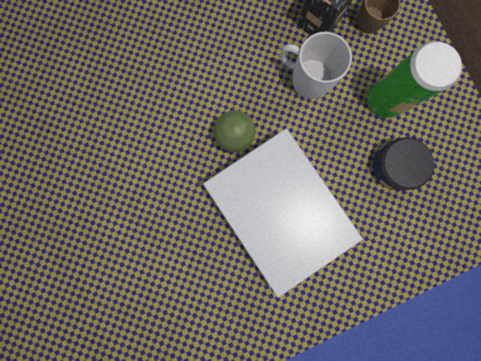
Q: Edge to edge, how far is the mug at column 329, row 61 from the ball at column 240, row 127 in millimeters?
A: 97 mm
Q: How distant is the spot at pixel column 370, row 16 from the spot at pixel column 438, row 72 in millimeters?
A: 160 mm
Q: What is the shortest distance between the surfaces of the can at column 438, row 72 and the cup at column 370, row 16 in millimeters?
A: 84 mm
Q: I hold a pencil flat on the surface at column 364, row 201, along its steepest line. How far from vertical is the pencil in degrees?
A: 90 degrees
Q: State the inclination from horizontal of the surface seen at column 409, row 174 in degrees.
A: 0 degrees
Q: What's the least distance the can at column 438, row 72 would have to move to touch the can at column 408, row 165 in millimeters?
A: 40 mm
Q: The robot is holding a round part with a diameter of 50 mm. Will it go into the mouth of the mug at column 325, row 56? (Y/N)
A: Y
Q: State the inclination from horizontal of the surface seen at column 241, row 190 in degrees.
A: 0 degrees
